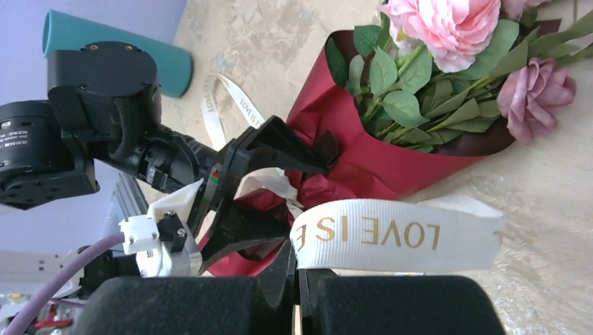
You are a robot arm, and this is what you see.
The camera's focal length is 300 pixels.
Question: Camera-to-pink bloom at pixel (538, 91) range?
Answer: around 19.8 centimeters

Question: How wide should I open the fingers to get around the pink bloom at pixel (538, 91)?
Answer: around 4.9 centimeters

